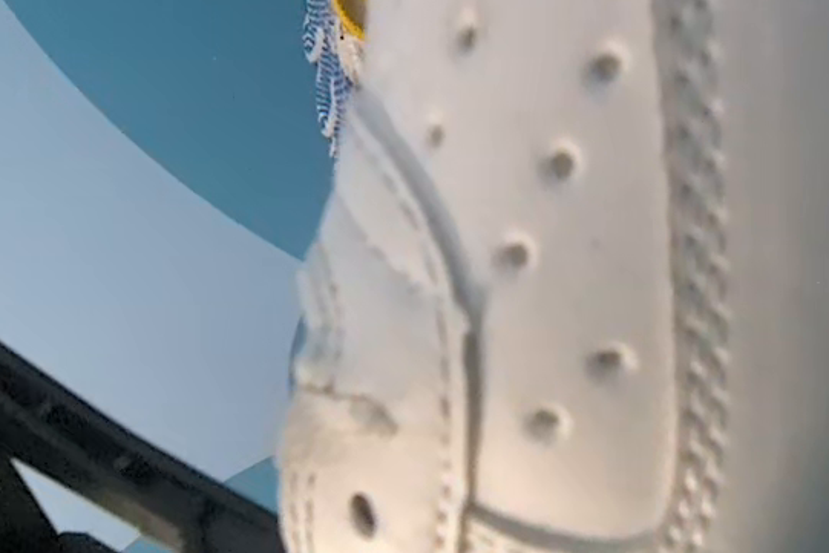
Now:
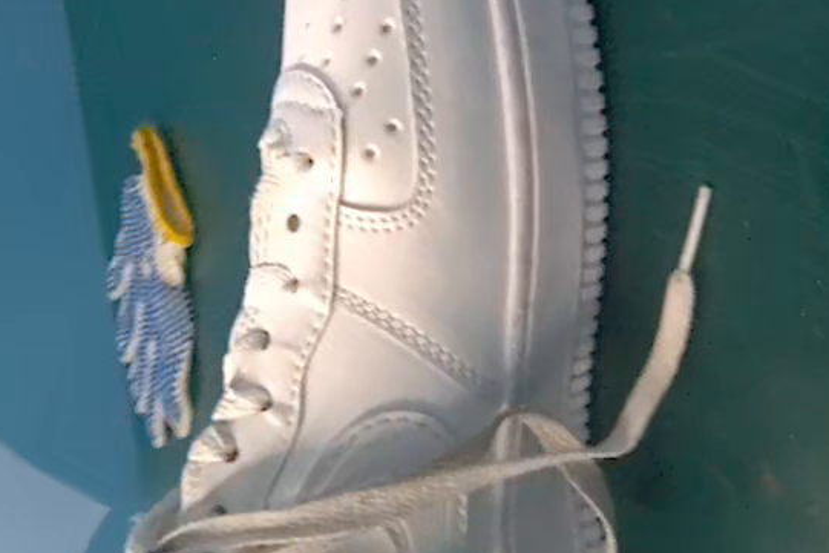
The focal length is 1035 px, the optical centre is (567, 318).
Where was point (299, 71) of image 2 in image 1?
[383, 152]
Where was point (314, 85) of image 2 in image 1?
[404, 212]
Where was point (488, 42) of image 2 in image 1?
out of view
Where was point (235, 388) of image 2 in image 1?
out of view
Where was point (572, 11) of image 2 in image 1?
out of view
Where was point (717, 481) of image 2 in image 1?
out of view
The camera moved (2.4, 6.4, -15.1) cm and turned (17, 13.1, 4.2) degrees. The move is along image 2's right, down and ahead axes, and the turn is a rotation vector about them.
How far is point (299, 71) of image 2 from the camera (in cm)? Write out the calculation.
Match in image 1: (383, 152)
Lens distortion: small, but non-square pixels can throw off triangulation
Estimated depth ≈ 23.0 cm
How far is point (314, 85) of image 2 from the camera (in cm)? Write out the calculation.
Match in image 1: (404, 212)
Lens distortion: small, but non-square pixels can throw off triangulation
Estimated depth ≈ 22.5 cm
